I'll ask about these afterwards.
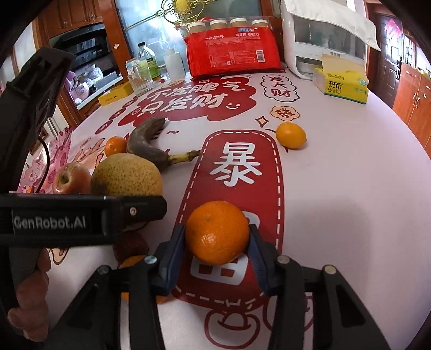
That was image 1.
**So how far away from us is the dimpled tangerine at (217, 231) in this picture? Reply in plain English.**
The camera is 9.5cm from the dimpled tangerine at (217, 231).

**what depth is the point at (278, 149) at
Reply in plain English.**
Close to 18.4cm.

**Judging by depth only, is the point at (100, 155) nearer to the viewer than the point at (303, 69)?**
yes

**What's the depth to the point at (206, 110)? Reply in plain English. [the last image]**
Depth: 27.5cm.

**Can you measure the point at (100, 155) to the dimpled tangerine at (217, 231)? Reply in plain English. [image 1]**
Somewhere around 28.7cm.

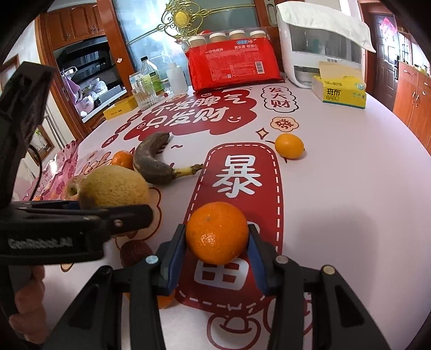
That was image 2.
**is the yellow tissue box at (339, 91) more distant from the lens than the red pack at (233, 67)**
no

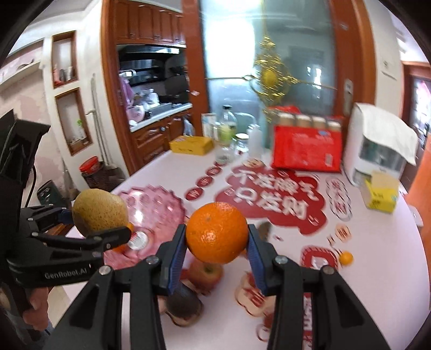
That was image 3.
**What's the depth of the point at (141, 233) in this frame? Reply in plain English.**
The point at (141, 233) sits about 37.1cm away.

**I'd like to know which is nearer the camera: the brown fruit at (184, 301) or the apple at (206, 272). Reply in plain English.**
The brown fruit is nearer.

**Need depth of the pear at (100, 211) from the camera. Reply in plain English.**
It's about 12.9cm away.

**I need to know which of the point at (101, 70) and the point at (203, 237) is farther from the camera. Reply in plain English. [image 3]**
The point at (101, 70) lies farther out.

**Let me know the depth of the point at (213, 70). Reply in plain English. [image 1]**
That's 39.8cm.

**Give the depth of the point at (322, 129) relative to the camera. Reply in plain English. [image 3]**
47.2cm.

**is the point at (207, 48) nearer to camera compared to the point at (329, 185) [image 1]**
no

